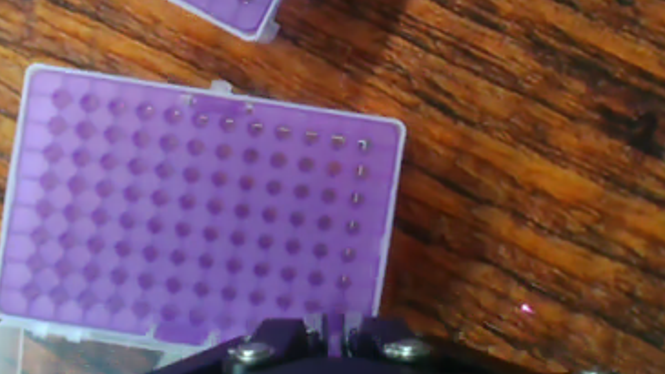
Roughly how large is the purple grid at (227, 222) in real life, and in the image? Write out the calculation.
Real size ≈ 12.3 cm
Edges: (11, 190), (382, 246)
Apparent size = √((382 - 11)² + (246 - 190)²) = 375 px
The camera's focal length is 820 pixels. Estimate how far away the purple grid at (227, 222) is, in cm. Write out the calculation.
Depth = focal length · real size / apparent size = 820 · 12.3 / 375 = 26.9 cm
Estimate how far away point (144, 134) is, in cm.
27.0
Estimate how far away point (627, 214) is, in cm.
30.6
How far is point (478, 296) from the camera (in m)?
0.307
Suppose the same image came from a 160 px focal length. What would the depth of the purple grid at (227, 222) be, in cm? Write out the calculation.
Depth = focal length · real size / apparent size = 160 · 12.3 / 375 = 5.2 cm
